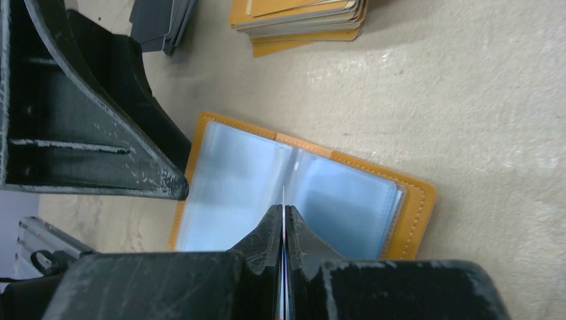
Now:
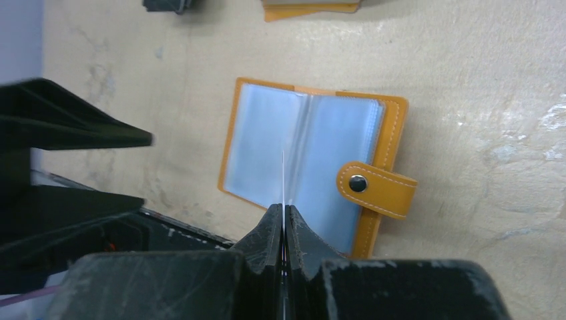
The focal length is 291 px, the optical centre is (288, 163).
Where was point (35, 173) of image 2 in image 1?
[33, 220]
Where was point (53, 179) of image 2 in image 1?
[47, 228]
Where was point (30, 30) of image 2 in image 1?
hidden
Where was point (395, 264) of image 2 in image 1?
on the gripper
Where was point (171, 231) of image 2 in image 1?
hidden
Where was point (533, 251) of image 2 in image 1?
out of view
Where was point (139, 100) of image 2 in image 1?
hidden
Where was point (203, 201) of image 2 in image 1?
hidden
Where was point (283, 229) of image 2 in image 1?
on the gripper
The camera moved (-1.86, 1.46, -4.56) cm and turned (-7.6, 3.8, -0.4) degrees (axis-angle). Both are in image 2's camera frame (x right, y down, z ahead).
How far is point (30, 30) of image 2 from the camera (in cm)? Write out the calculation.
In image 1: hidden, so can't triangulate
Depth by eye ≈ 50.4 cm
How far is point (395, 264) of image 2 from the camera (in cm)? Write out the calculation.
In image 1: it moves with the camera, so can't triangulate
Depth by eye ≈ 3.3 cm
